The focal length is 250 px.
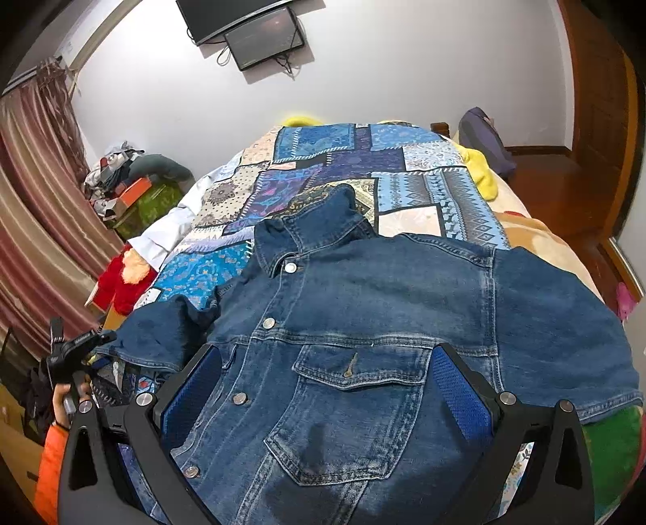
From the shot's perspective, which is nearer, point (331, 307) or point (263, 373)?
point (263, 373)

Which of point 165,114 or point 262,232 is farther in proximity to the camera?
point 165,114

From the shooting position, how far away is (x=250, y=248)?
0.475m

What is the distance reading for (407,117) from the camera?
1.264 m

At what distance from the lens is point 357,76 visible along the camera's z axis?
1090mm

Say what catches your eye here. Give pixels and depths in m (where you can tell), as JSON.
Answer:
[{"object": "blue denim jacket", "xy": [363, 323], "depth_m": 0.253}, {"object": "curtain", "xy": [36, 225]}, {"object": "wooden door", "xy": [597, 120]}, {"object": "patchwork bedspread", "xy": [323, 161]}]

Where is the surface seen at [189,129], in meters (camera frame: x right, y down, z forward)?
(-0.918, -0.967, 1.287)

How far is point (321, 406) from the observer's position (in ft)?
0.650

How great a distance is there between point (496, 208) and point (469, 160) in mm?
126

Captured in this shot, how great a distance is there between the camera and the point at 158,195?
53.66 inches

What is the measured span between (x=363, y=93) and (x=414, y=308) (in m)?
1.441

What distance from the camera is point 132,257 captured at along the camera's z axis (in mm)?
589

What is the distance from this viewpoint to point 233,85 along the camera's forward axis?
110.8 centimetres

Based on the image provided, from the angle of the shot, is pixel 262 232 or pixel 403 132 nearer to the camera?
pixel 262 232

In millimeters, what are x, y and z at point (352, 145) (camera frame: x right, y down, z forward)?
(77, -357, 633)

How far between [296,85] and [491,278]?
4.854 ft

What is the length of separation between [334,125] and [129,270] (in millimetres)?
787

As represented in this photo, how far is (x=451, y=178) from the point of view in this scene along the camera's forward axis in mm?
378
